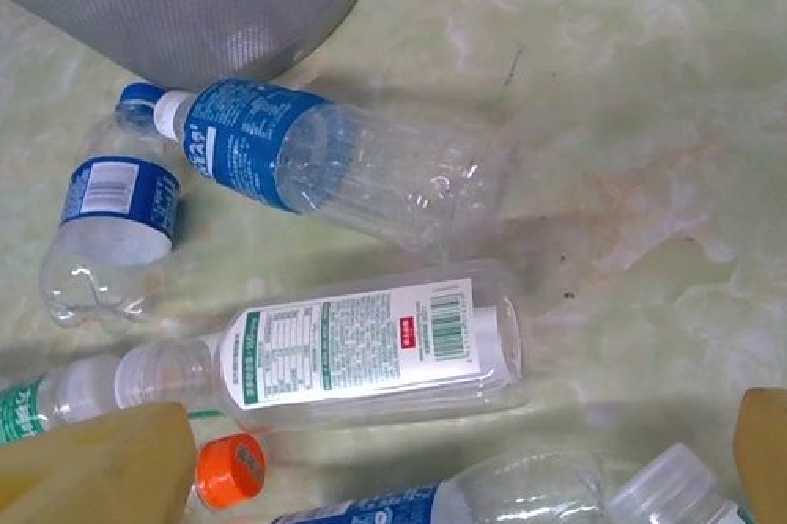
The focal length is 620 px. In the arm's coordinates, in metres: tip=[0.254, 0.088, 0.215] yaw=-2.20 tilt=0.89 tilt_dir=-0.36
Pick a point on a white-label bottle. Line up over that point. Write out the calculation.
White-label bottle: at (361, 351)
Where the gripper would land: (606, 441)
Offset right in the picture ≈ -0.087 m
Offset up in the picture ≈ 0.036 m
Picture right, in the arm's axes = (cos(yaw), sin(yaw)) = (cos(-2.20), sin(-2.20)) = (-0.589, -0.808)
Picture up, in the arm's axes = (-sin(yaw), cos(yaw)) = (0.808, -0.589)
Move = offset right × picture right + offset up × picture up = -0.087 × (-0.589, -0.808) + 0.036 × (0.808, -0.589) = (0.080, 0.049) m
Target = tip + move = (0.254, 0.088) + (0.080, 0.049) = (0.334, 0.137) m
Length of the move = √(0.080² + 0.049²) = 0.094 m
Lined up before the move (within 0.02 m)? 0.094 ≥ 0.02, so no
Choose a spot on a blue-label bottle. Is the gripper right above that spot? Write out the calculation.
Blue-label bottle: at (337, 162)
Where the gripper would land: (606, 441)
Offset right in the picture ≈ -0.105 m
Offset up in the picture ≈ 0.125 m
Picture right, in the arm's axes = (cos(yaw), sin(yaw)) = (cos(-2.20), sin(-2.20)) = (-0.589, -0.808)
Picture up, in the arm's axes = (-sin(yaw), cos(yaw)) = (0.808, -0.589)
Move = offset right × picture right + offset up × picture up = -0.105 × (-0.589, -0.808) + 0.125 × (0.808, -0.589) = (0.163, 0.011) m
Target = tip + move = (0.254, 0.088) + (0.163, 0.011) = (0.417, 0.099) m
Length of the move = √(0.163² + 0.011²) = 0.163 m
Lined up (within 0.02 m)? 0.163 ≥ 0.02, so no
